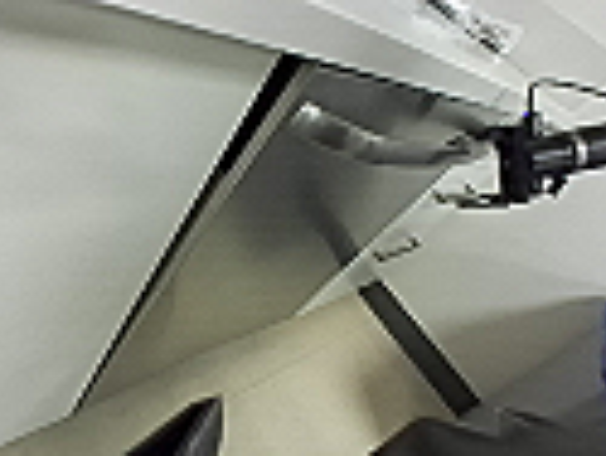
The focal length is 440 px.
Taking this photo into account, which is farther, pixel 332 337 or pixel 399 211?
pixel 332 337

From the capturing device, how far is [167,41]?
0.926ft

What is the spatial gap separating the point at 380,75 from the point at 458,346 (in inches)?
49.00

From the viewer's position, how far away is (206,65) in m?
0.32

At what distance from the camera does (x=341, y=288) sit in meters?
1.33

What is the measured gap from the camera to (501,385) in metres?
1.40

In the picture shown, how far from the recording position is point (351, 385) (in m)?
1.32

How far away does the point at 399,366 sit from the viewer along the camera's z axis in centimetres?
150.4

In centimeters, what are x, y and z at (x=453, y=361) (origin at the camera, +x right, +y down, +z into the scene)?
(49.4, 44.0, 148.0)

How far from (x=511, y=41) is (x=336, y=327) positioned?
975mm

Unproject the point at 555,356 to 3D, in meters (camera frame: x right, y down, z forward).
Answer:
(0.718, 0.368, 1.296)

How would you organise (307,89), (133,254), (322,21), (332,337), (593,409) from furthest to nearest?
(332,337)
(593,409)
(133,254)
(307,89)
(322,21)

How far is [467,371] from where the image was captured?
145.7cm

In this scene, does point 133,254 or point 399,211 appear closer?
point 133,254

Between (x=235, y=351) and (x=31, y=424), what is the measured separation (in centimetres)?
53.7

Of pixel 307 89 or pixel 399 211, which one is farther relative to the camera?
pixel 399 211

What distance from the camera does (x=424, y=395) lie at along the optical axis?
1474 mm

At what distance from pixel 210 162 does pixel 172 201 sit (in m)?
0.06

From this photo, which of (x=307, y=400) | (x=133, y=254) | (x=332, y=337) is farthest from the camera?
(x=332, y=337)

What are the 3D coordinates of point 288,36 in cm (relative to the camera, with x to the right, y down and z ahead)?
(-1.1, -13.6, 31.1)

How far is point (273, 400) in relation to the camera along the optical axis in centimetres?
113.6

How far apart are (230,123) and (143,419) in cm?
76.4

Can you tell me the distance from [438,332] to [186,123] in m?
1.33
